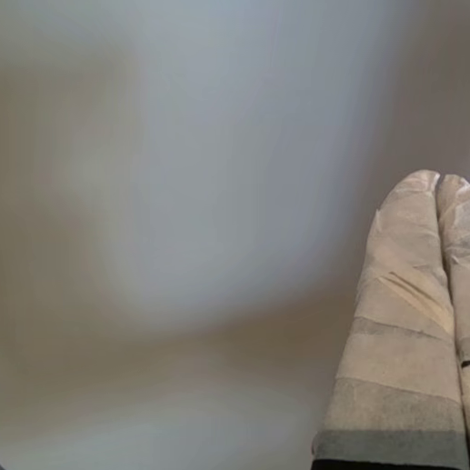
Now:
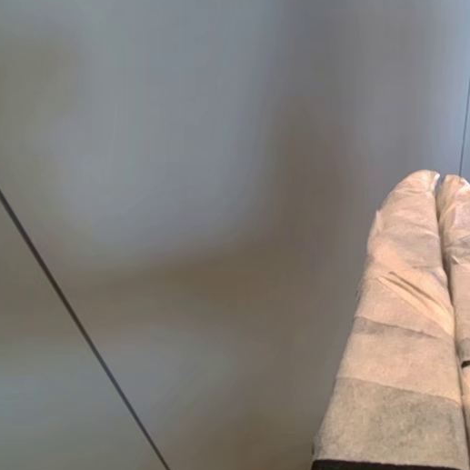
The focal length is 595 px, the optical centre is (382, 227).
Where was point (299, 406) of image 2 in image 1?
out of view
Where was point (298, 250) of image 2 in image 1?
[285, 372]
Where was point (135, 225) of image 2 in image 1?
[77, 377]
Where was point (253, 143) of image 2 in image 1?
[224, 271]
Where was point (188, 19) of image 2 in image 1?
[130, 143]
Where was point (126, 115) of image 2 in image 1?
[53, 261]
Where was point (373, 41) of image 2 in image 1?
[375, 144]
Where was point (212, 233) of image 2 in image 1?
[176, 370]
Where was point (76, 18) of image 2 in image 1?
out of view
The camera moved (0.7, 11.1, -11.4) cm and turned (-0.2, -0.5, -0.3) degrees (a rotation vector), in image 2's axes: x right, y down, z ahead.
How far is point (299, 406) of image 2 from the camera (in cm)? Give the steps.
In image 1: out of view, so can't triangulate
Estimated depth ≈ 92.0 cm
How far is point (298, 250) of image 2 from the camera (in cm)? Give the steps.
In image 1: (285, 372)
Lens distortion: small
Corrected for the turn = (285, 372) rotated by (0.2, 0.5, 0.3) degrees = (290, 369)
Parallax in y = 369 − 250 = 119 px
Pixels from centre = 369 − 227 = 142 px
Depth = (focal length × move down − pixels from centre × move ahead) / parallax = (595 × 11.1 − 142 × (-11.4)) / 119 = (6604.5 − (-1618.8)) / 119 = 8223.3 / 119 = 69.1 cm
